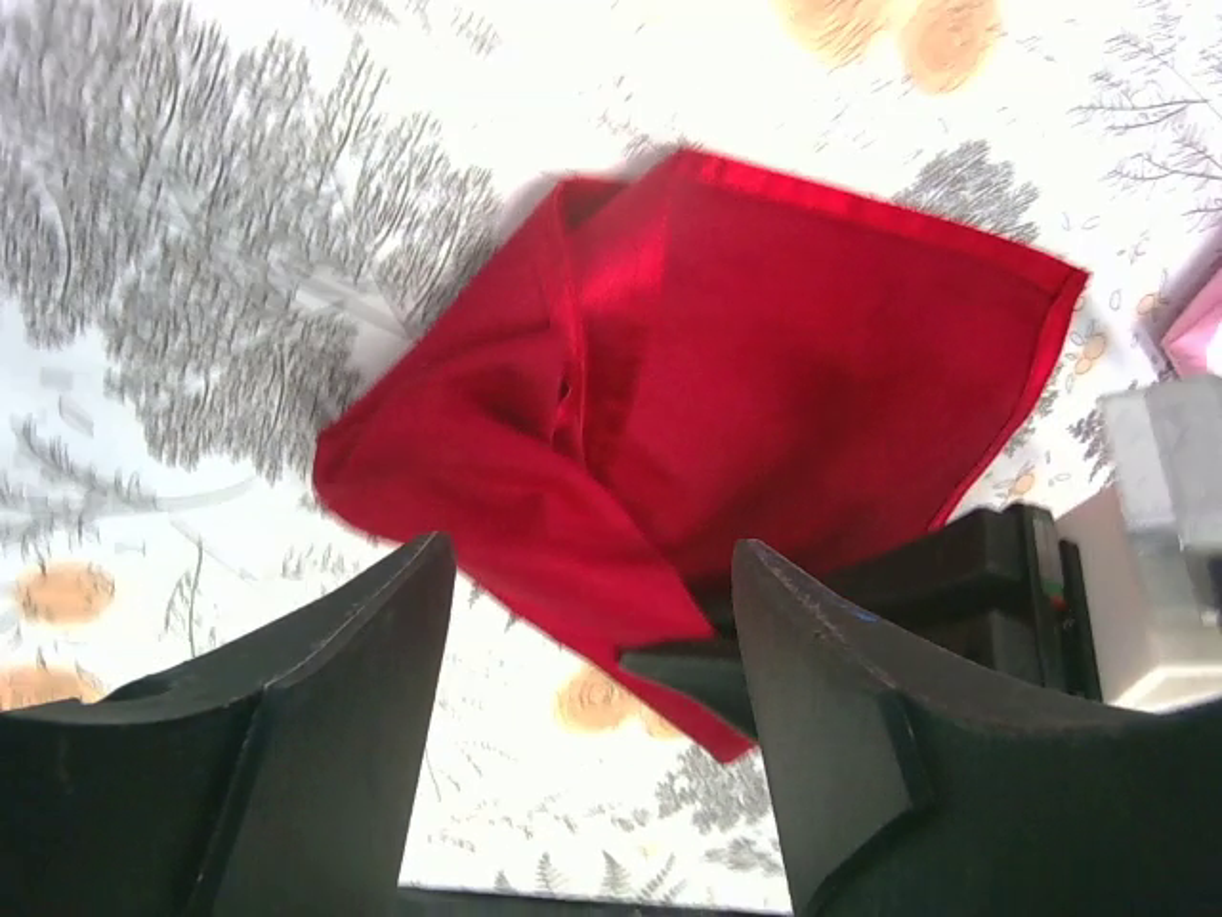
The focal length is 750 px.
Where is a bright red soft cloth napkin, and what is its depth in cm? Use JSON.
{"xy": [715, 352], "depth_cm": 22.3}
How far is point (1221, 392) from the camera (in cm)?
15.0
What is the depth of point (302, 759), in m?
0.077
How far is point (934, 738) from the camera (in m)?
0.060
